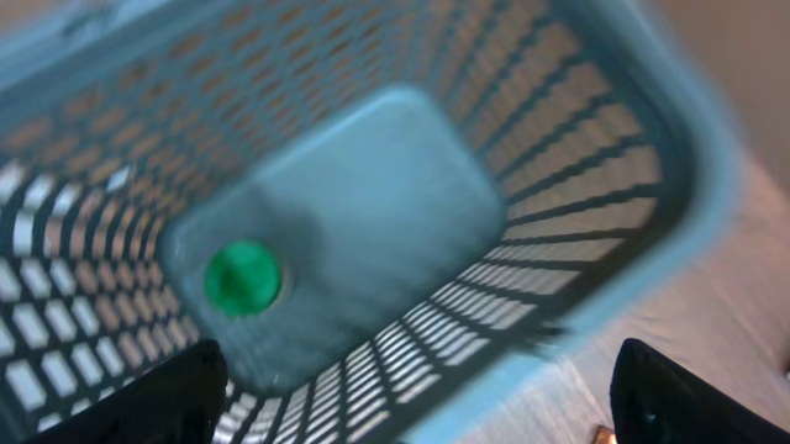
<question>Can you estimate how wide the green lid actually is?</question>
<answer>~6.7 centimeters</answer>
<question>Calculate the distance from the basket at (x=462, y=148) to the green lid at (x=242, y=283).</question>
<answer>~28.4 centimeters</answer>
